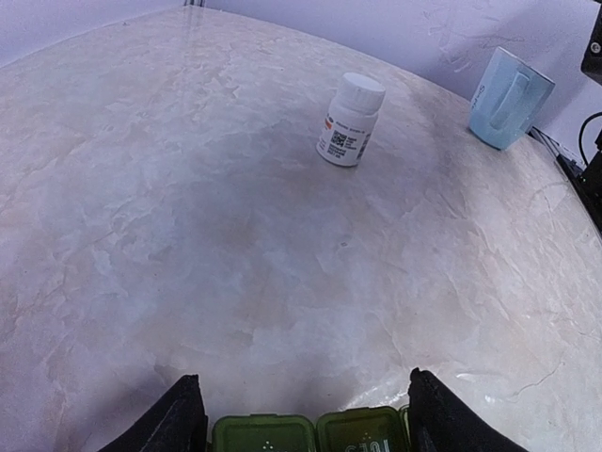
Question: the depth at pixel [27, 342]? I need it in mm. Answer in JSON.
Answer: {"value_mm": 92}

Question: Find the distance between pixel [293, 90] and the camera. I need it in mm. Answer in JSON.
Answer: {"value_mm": 300}

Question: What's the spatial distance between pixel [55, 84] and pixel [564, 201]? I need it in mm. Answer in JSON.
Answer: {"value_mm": 564}

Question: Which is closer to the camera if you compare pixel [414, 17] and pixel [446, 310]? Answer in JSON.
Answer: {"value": "pixel [446, 310]"}

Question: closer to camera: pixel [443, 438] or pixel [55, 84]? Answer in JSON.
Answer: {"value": "pixel [443, 438]"}

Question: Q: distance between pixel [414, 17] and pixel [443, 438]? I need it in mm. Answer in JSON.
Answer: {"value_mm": 626}

